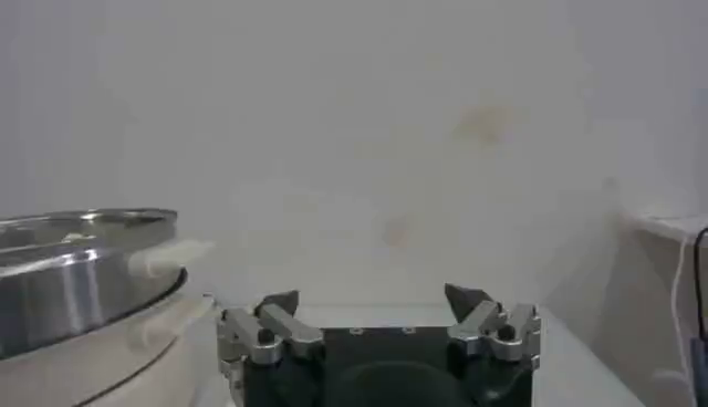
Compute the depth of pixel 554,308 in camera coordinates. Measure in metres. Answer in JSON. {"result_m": 0.656}
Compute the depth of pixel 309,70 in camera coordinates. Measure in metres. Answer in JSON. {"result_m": 0.627}
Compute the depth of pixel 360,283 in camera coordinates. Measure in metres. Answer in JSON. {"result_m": 0.683}
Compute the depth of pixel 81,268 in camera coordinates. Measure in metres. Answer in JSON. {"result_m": 0.271}
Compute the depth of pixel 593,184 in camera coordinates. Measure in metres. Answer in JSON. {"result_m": 0.618}
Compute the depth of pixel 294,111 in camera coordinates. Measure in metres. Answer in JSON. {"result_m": 0.643}
